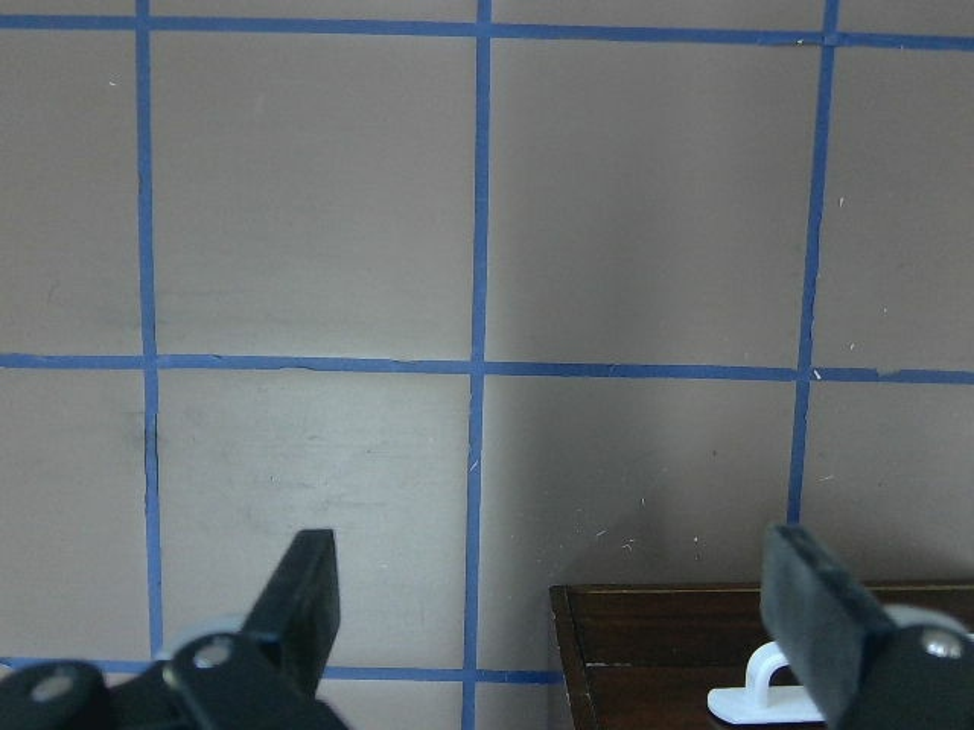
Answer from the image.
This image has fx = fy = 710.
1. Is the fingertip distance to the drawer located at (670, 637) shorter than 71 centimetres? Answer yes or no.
Yes.
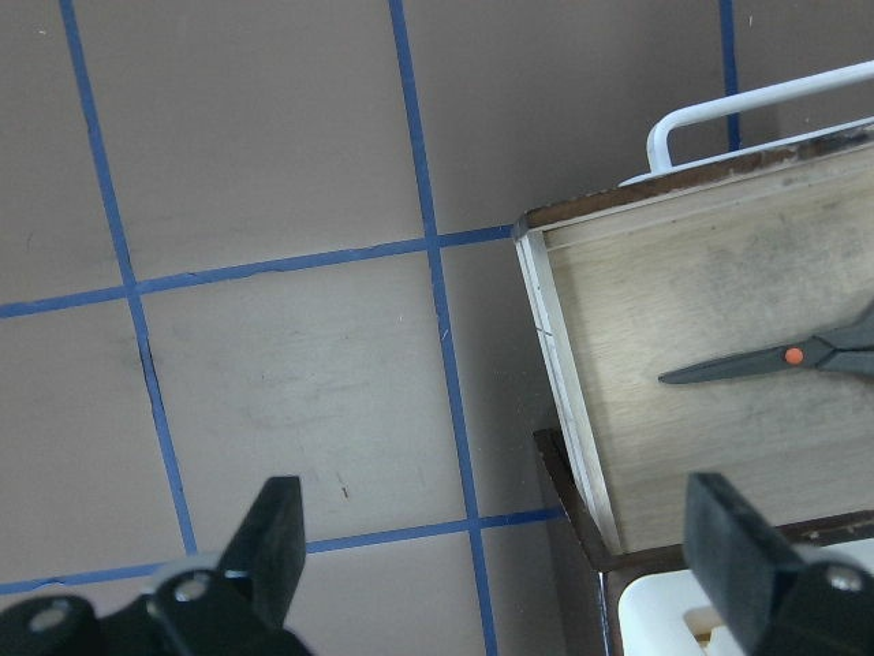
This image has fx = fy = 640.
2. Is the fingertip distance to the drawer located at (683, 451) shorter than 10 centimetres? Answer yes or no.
No.
